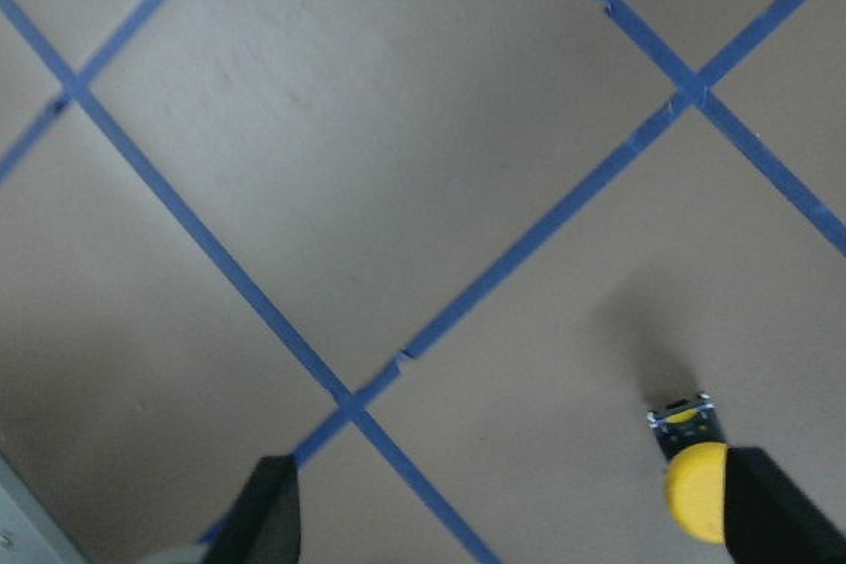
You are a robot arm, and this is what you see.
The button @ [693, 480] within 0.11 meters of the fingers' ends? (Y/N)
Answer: N
